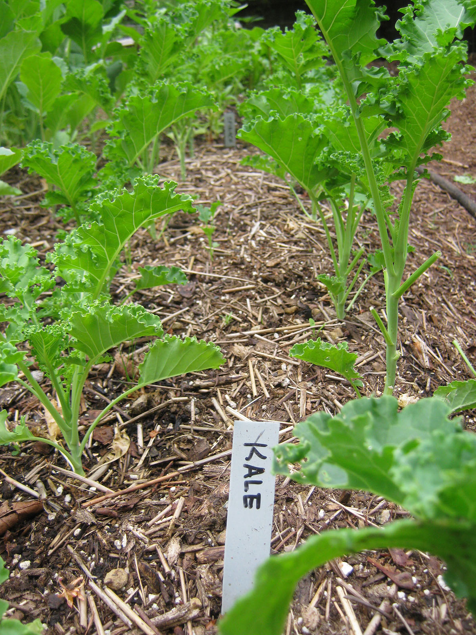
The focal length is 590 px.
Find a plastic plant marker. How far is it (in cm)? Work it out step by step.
Pixel: (248, 507)
Endpoints: (225, 611), (258, 423)
Apparent span = sqrt((258 - 225)^2 + (611 - 423)^2) = 191 px
True span ≈ 11.6 cm
Distance from the camera = focal length * true span / apparent span = 590 * 11.6 / 191 = 35.8 cm
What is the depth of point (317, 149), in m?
0.502
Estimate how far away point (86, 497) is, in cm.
43.3
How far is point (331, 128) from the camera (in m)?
0.481
